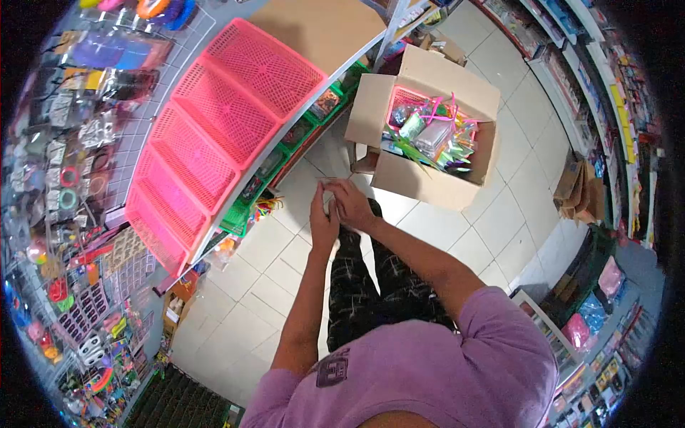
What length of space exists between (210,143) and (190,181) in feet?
0.408

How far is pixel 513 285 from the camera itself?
1.467 m

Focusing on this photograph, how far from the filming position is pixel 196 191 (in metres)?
0.461

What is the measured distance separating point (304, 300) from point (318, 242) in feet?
0.438

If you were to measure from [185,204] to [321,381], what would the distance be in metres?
0.541

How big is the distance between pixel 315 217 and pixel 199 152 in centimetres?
34.0

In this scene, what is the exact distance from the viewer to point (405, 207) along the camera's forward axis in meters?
1.226

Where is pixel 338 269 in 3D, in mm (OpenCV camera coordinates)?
(9, 186, 772)

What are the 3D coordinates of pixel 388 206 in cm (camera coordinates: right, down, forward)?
(30.6, -6.8, 124.6)

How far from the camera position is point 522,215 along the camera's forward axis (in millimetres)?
1242

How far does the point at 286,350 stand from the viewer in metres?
0.356

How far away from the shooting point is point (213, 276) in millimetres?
1405

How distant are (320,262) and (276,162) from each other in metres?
0.419

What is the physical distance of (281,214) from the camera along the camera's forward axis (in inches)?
53.15

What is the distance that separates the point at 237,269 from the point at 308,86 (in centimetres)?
134.7

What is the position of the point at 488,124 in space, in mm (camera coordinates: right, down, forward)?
(487, -297, 531)

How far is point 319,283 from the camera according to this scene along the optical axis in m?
0.466

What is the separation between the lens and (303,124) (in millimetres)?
686
